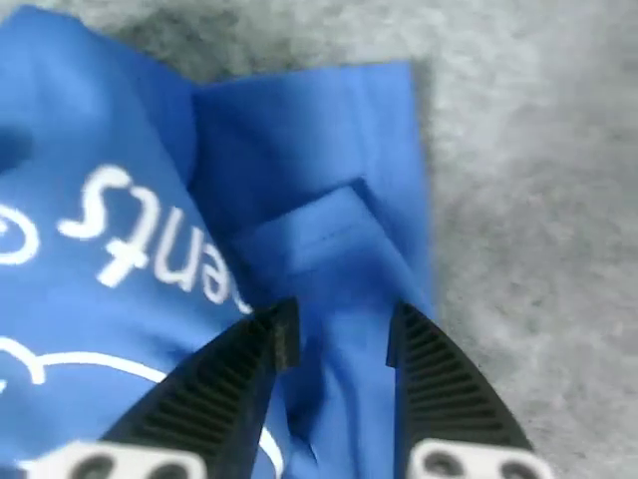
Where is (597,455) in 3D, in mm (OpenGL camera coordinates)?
(111, -89, -185)

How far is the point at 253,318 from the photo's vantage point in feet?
0.394

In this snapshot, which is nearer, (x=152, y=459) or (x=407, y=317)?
(x=152, y=459)

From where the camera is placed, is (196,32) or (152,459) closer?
(152,459)

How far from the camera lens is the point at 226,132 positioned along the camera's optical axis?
4.85 inches

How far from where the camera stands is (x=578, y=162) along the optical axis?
12.9cm

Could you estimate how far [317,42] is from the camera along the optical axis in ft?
0.383

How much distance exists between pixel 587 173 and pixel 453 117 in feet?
0.143

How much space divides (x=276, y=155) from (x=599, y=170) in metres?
0.093

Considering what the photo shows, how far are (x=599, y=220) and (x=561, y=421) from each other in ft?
0.284

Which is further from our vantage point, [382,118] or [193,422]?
[382,118]

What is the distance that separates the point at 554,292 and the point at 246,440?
4.33 inches

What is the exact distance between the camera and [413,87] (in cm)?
12.0

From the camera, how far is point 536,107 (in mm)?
123

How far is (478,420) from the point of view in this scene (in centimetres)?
8.4

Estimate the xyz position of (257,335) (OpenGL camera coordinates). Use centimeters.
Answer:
(-1.8, -2.4, -11.5)

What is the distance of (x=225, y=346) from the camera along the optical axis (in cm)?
10.8
